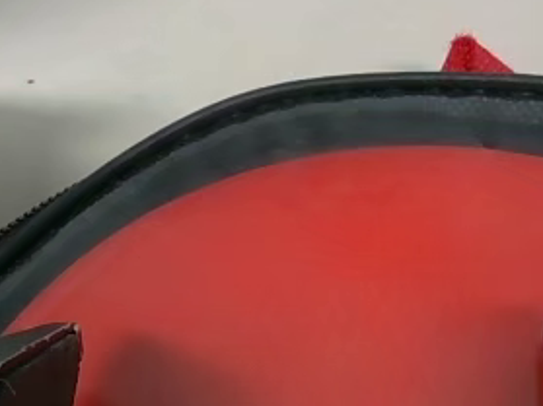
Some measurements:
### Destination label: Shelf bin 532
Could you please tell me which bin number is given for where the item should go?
The item should go in shelf bin 532.

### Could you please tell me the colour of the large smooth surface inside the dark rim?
The large smooth surface is red.

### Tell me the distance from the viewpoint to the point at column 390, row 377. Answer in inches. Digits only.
4.1

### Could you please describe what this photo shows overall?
A close-up view shows a smooth, curved surface with a dark rim running around its edge, set against a pale background. A small piece of fabric-like material pokes up beyond the rim, and a dark, worn-edged gripper part appears at one side.

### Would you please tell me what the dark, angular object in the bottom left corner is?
It appears to be a finger of the gripper, with a worn, chipped edge.

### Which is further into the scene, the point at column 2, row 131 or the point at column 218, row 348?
point at column 2, row 131

